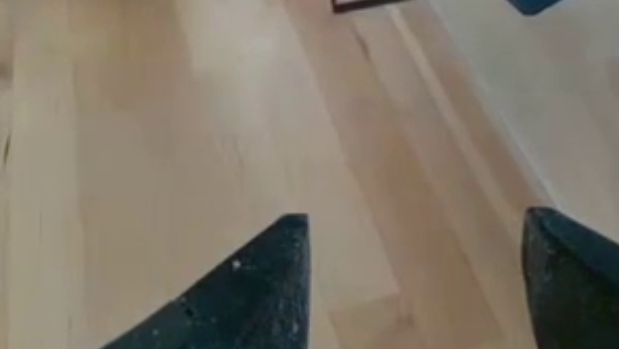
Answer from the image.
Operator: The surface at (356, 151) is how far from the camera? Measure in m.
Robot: 0.498 meters.
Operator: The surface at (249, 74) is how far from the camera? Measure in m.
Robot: 0.556 meters.
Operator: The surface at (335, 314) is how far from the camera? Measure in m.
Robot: 0.418 meters.
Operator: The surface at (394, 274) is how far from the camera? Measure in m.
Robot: 0.433 meters.
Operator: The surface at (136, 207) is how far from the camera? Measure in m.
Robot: 0.477 meters.
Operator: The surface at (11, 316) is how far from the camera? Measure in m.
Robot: 0.429 meters.
